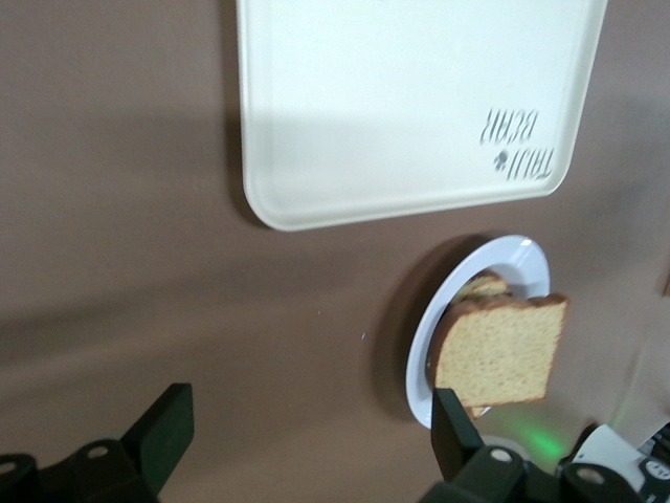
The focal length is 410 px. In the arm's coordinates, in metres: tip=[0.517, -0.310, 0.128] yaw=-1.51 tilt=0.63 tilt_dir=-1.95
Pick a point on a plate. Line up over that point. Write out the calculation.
Plate: pixel (515, 257)
Where the gripper would land: (211, 293)
Offset right in the image ≈ 0.296 m
Offset up in the image ≈ -0.027 m (as if seen from straight overhead; perspective puts the point's pixel above the landing spot)
Image right, in the arm's axes = (cos(yaw), sin(yaw)) = (cos(-1.51), sin(-1.51)) = (0.061, -0.998)
Image up, in the arm's axes = (-sin(yaw), cos(yaw)) = (0.998, 0.061)
Move = offset right × image right + offset up × image up = 0.296 × (0.061, -0.998) + (-0.027) × (0.998, 0.061) = (-0.009, -0.297) m
Goal = tip + move = (0.517, -0.310) + (-0.009, -0.297) = (0.508, -0.607) m
Length of the move = √((-0.009)² + (-0.297)²) = 0.297 m
Lined up to begin with (within 0.02 m)? 0.297 ≥ 0.02, so no
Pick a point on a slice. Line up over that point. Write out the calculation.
Slice: pixel (494, 345)
Where the gripper would land: (211, 293)
Offset right in the image ≈ 0.235 m
Offset up in the image ≈ -0.092 m
Image right, in the arm's axes = (cos(yaw), sin(yaw)) = (cos(-1.51), sin(-1.51)) = (0.061, -0.998)
Image up, in the arm's axes = (-sin(yaw), cos(yaw)) = (0.998, 0.061)
Move = offset right × image right + offset up × image up = 0.235 × (0.061, -0.998) + (-0.092) × (0.998, 0.061) = (-0.077, -0.240) m
Goal = tip + move = (0.517, -0.310) + (-0.077, -0.240) = (0.440, -0.550) m
Length of the move = √((-0.077)² + (-0.240)²) = 0.252 m
Lined up to begin with (within 0.02 m)? 0.252 ≥ 0.02, so no
